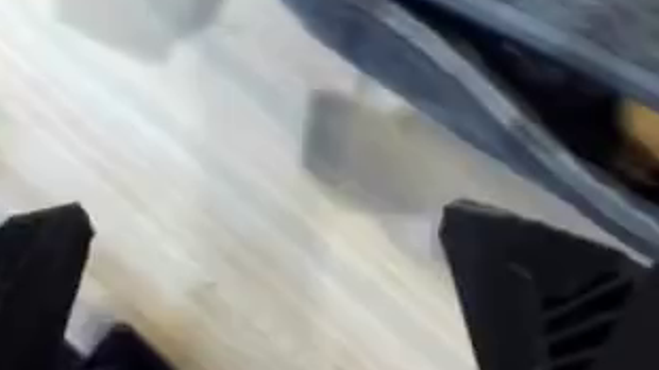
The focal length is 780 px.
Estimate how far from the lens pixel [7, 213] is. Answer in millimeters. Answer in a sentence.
In camera coordinates, pixel [7, 213] has a depth of 443 millimeters.
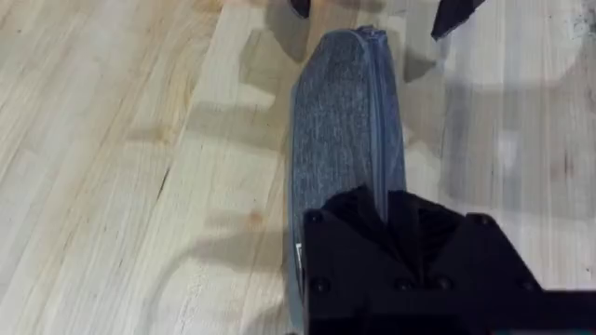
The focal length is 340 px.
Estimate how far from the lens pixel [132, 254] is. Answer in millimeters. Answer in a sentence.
In camera coordinates, pixel [132, 254] has a depth of 269 millimeters.
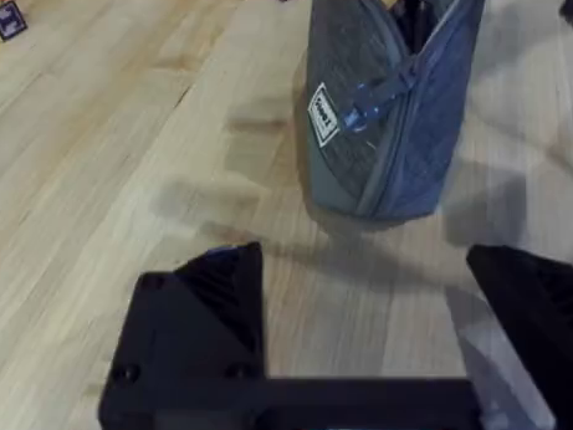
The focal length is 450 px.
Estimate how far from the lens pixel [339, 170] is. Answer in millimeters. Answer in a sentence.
In camera coordinates, pixel [339, 170] has a depth of 254 millimeters.
